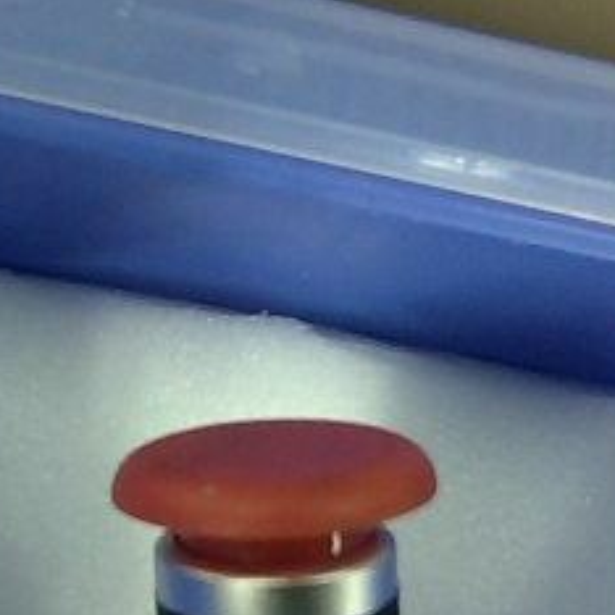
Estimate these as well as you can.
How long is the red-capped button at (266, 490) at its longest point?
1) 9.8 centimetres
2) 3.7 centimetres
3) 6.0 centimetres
2)
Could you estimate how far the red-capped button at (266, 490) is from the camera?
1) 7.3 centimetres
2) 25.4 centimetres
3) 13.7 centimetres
3)
